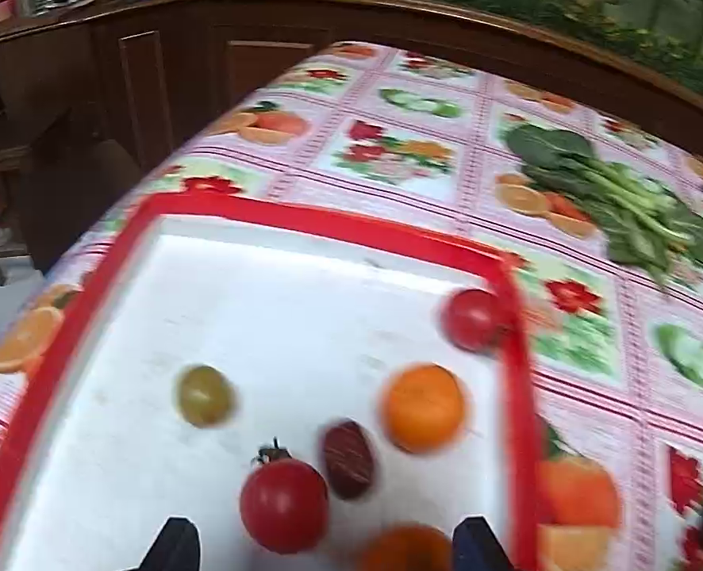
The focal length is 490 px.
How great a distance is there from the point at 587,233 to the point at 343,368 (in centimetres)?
23.2

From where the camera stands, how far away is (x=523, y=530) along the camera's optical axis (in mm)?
155

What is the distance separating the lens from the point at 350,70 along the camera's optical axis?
504 millimetres

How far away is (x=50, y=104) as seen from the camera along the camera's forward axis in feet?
3.88

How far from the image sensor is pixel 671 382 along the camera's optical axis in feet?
0.79

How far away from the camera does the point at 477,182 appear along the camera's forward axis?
0.36m

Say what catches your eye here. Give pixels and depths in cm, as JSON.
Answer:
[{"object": "tray", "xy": [520, 408], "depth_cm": 19.4}]

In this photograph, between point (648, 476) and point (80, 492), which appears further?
point (648, 476)

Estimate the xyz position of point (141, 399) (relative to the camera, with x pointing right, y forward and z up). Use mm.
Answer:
(-92, 194, -47)

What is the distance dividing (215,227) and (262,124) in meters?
0.16

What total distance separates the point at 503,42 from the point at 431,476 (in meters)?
1.14

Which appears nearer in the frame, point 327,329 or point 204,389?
point 204,389

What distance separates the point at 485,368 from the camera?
0.755ft

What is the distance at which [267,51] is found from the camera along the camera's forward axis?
1.18 m

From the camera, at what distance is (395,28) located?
1.08m

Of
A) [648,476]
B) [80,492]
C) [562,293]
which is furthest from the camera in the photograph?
[562,293]

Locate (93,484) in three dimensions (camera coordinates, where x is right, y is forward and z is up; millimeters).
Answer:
(-104, 163, -75)

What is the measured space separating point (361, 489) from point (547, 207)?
27.4 centimetres
